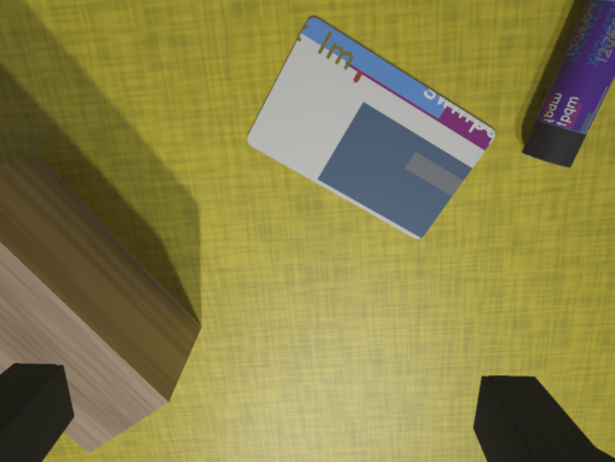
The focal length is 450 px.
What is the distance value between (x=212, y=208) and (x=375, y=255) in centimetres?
7.4

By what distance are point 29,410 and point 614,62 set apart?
0.193m

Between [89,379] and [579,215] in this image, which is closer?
[89,379]

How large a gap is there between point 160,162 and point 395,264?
0.362 ft

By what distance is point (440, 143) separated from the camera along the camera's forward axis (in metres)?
0.179

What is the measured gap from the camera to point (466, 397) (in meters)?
0.225

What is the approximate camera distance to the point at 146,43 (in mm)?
169

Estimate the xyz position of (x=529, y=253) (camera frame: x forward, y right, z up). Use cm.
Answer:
(19.6, 9.8, -1.0)

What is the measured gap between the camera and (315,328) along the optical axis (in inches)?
8.35

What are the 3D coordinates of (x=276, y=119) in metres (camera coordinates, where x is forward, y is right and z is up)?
(0.177, -0.012, 0.044)

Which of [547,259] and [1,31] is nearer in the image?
[1,31]

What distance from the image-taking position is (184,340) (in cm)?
19.6

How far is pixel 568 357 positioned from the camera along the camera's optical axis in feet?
0.704

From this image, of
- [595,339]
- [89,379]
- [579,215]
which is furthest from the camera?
[595,339]

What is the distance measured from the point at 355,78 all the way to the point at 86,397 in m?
0.157

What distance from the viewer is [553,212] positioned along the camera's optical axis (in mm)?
189

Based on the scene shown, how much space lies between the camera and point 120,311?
17.3cm
